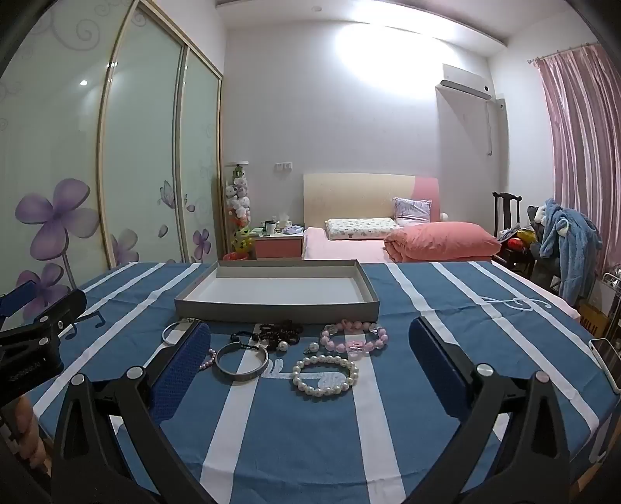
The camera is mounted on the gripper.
Question: distance camera the striped bench cloth seen at (414, 426)
Report lengths in m. Use a full sentence.
Answer: The striped bench cloth seen at (414, 426) is at a depth of 0.16m.

Question: Estimate the distance between the camera and point (345, 224). Report lengths in m. Use a full sentence.
Answer: The photo places point (345, 224) at a depth of 2.17m.

Question: Could you figure out which of the empty grey tray seen at (271, 306) and point (446, 174) is farther away? Use a full sentence.
Answer: Comparing point (446, 174) and the empty grey tray seen at (271, 306), the more distant object is point (446, 174).

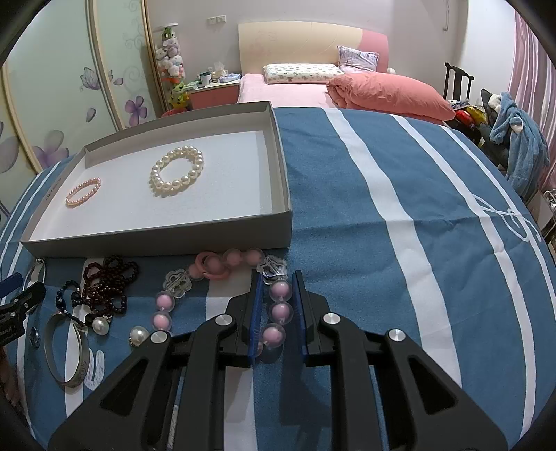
Question: distance camera point (337, 159)
Report lengths in m. Use a full sentence.
Answer: Point (337, 159) is at a depth of 0.21m.

Question: Estimate the distance between the camera and point (324, 54). Report lengths in m. Use a full sentence.
Answer: The photo places point (324, 54) at a depth of 1.53m.

Question: Could you figure out which of the grey cardboard tray seen at (166, 239) and point (260, 201) is farther away? Use a full sentence.
Answer: Comparing point (260, 201) and the grey cardboard tray seen at (166, 239), the more distant object is point (260, 201).

